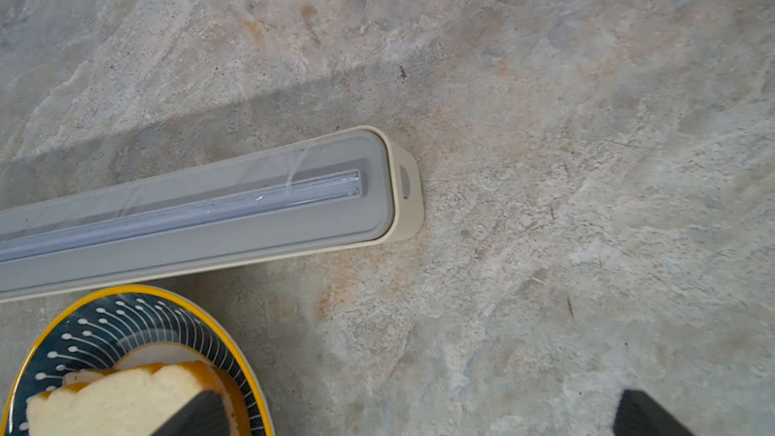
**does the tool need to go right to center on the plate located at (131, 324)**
no

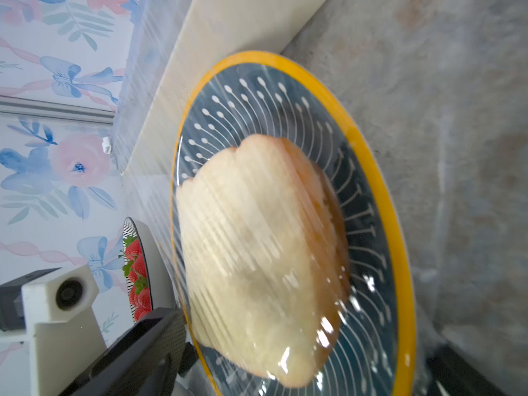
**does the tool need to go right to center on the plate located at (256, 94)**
no

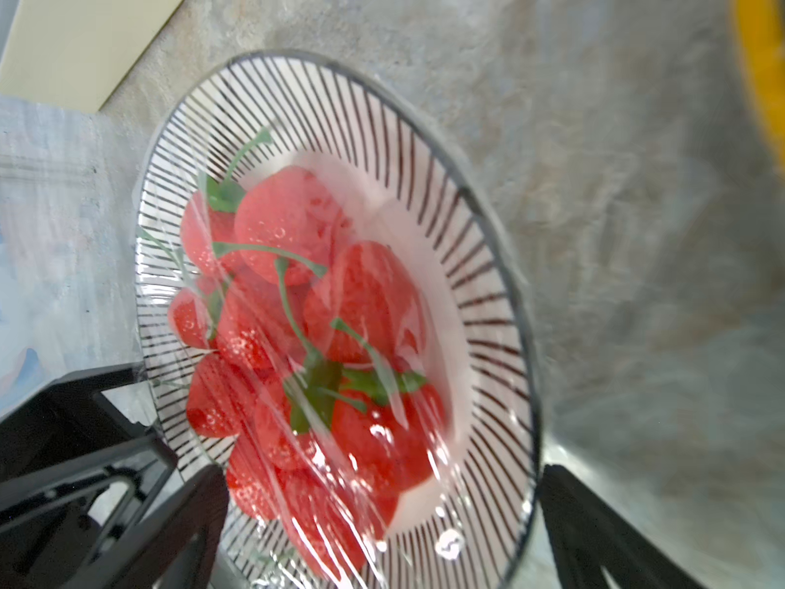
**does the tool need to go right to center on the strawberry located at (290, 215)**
no

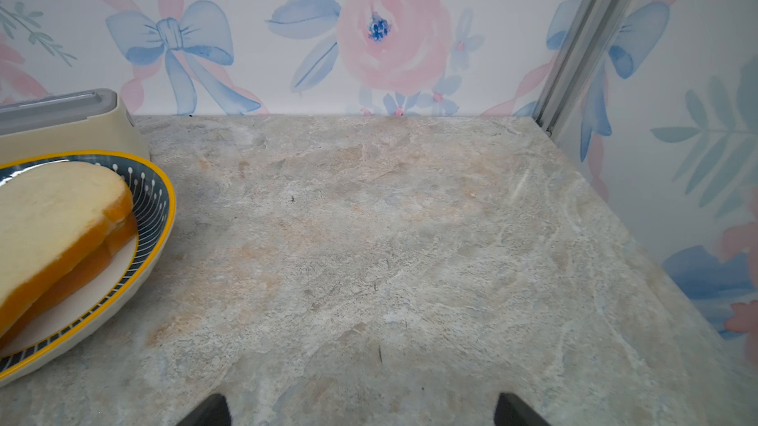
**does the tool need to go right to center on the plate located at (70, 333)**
no

